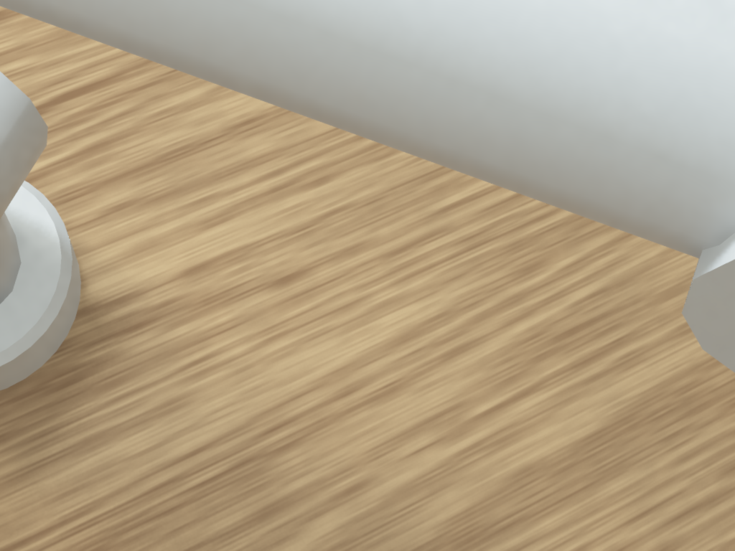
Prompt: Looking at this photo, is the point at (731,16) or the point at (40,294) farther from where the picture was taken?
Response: point at (40,294)

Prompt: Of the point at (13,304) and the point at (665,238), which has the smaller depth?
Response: point at (665,238)

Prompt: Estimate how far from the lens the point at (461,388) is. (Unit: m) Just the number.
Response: 0.493

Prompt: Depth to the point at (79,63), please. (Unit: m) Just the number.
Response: 0.536

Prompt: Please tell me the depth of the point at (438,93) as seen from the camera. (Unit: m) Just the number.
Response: 0.211

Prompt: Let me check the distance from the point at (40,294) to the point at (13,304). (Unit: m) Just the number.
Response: 0.011

